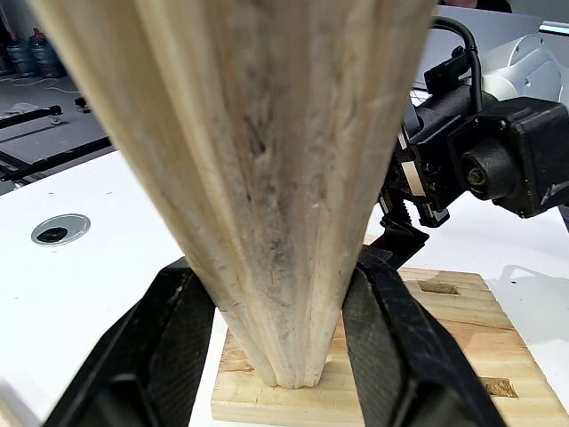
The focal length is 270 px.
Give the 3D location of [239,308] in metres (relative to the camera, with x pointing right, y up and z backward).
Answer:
(-0.013, -0.022, -0.079)

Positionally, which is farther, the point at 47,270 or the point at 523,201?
the point at 47,270

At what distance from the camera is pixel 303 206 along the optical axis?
5.5cm

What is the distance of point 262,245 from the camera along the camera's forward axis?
60 millimetres

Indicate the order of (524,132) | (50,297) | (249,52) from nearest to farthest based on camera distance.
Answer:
1. (249,52)
2. (524,132)
3. (50,297)

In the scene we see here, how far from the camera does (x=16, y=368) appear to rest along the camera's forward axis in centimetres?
19.5

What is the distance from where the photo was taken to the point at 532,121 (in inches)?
4.33

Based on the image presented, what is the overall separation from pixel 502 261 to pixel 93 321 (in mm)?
441

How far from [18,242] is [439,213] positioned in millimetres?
395

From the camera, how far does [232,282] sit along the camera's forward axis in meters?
0.070

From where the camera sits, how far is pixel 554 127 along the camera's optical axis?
110 mm

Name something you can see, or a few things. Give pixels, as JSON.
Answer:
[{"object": "leg", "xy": [267, 177]}]

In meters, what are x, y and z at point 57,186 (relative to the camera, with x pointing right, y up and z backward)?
(-0.305, 0.062, -0.363)

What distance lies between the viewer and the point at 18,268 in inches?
10.27

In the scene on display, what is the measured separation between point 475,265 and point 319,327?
1.031ft

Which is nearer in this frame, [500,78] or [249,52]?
[249,52]

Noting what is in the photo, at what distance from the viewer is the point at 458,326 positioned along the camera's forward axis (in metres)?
0.197

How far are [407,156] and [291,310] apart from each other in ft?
0.385
